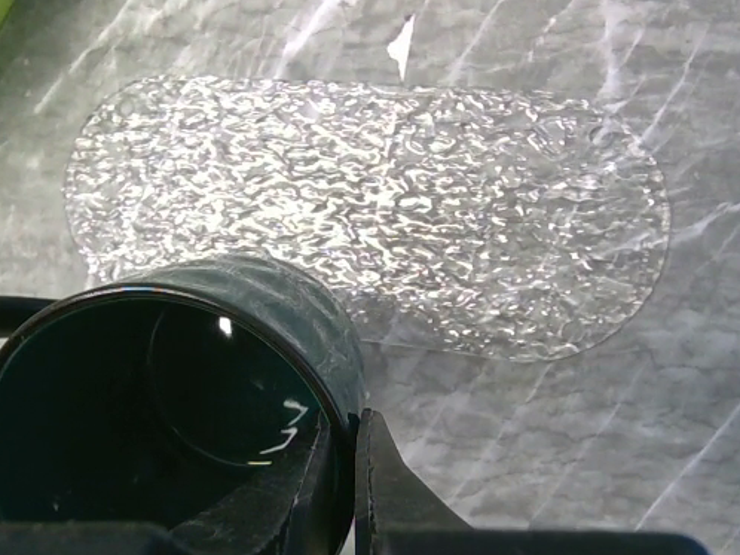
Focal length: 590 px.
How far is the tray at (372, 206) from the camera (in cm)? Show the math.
True span ≈ 29.8 cm
Opposite edges: (67, 167), (667, 245)
Span in pixels = √((667 − 67)² + (245 − 167)²) = 605 px
Distance from the camera = focal length × true span / span in pixels = 590 × 29.8 / 605 = 29.1 cm
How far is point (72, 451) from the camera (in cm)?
15.9
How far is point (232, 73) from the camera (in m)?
0.284
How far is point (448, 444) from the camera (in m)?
0.279
